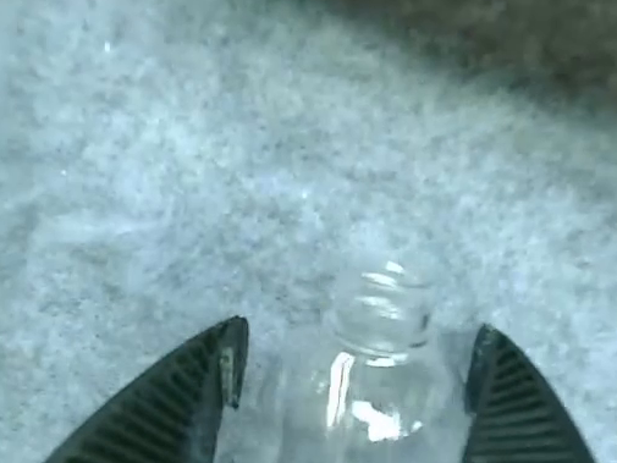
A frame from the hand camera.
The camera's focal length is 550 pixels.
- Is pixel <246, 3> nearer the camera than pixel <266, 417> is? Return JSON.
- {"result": true}
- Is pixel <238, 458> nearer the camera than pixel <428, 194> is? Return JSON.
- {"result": false}
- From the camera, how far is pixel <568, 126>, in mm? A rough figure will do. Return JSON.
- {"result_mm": 105}
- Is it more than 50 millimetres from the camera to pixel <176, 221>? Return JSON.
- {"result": true}
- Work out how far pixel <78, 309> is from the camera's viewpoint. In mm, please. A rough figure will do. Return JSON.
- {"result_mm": 120}
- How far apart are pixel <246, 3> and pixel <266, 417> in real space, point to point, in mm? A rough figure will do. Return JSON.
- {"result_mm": 87}
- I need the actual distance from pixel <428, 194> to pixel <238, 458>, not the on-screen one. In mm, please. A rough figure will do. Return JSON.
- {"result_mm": 76}
